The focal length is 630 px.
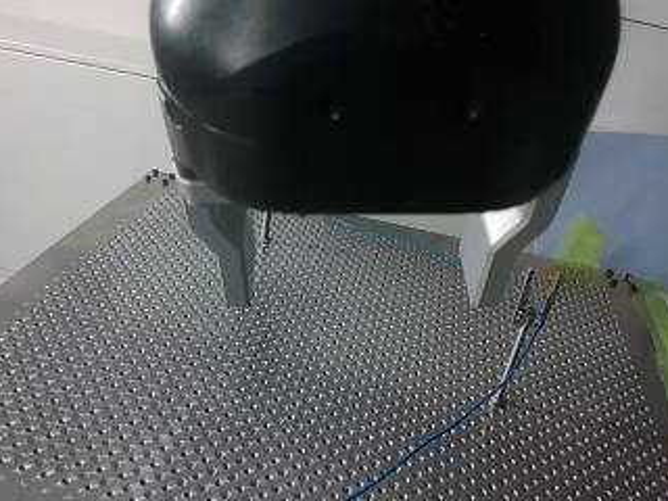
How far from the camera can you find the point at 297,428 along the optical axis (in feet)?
2.019

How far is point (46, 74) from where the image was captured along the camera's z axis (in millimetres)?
1584

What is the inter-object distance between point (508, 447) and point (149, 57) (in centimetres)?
136.0

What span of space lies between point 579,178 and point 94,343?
1007 millimetres

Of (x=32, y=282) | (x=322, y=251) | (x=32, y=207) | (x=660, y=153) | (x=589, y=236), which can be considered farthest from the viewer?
(x=32, y=207)

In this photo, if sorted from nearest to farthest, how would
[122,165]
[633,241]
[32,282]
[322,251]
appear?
[32,282] → [322,251] → [633,241] → [122,165]

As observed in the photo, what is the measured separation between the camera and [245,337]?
732 millimetres

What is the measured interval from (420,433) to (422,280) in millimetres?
311

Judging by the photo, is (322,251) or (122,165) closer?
(322,251)

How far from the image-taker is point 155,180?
1071 millimetres

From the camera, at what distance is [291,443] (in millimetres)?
597

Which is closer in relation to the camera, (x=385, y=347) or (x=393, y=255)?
(x=385, y=347)

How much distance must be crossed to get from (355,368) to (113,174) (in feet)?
3.916

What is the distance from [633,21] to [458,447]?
46.87 inches

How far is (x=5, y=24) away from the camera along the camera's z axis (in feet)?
5.579

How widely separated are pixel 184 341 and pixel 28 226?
1.350 meters

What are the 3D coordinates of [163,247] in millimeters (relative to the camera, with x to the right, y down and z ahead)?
(-238, -4, 881)

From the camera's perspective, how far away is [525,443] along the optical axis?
2.138 ft

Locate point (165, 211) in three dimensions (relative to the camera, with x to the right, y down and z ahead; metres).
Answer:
(-0.260, -0.060, 0.975)

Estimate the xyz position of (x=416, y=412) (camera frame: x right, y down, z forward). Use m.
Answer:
(0.087, 0.171, 0.667)

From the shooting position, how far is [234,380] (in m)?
0.661

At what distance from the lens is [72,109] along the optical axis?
63.62 inches

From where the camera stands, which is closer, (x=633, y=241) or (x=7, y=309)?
(x=7, y=309)
